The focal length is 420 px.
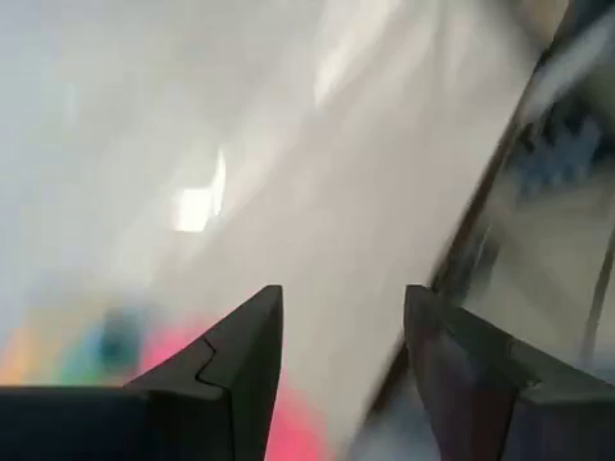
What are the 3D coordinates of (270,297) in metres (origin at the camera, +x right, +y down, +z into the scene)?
(-0.008, 0.016, 0.096)

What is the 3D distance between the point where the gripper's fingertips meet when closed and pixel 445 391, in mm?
35

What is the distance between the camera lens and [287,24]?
1.382 feet

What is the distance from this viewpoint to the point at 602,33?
0.580 m

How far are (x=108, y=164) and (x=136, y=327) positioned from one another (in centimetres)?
12.9

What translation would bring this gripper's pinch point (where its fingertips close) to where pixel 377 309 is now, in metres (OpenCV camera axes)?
(0.062, 0.062, 0.320)

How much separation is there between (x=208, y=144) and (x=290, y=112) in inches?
3.62

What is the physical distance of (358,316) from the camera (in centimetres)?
41.7

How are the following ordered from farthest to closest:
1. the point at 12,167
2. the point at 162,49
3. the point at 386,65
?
the point at 386,65 → the point at 162,49 → the point at 12,167

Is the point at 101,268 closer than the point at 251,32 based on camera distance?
Yes

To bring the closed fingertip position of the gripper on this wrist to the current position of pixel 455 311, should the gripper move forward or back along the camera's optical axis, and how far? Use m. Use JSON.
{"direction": "back", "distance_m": 0.022}

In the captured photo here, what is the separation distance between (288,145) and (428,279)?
0.217m

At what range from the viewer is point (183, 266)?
0.343m

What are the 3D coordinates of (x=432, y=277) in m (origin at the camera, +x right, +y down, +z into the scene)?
(0.142, 0.053, 0.469)

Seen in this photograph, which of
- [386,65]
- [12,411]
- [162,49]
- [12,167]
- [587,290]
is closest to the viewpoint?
[12,411]

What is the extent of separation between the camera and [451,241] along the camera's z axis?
490 mm

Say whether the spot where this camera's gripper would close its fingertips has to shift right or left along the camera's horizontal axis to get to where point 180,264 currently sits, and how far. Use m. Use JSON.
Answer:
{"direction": "left", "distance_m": 0.116}

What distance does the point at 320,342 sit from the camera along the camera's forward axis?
1.292 feet

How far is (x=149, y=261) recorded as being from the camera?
0.331 m

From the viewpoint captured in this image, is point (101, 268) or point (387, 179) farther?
point (387, 179)

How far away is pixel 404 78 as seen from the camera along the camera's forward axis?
0.490 meters

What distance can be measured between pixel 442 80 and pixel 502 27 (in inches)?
6.94

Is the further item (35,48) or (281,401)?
(281,401)

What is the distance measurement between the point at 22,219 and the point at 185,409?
31.9 centimetres

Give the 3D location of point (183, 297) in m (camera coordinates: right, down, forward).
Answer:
(-0.101, 0.055, 0.340)

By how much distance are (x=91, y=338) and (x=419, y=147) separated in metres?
0.385

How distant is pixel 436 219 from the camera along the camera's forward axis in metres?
0.483
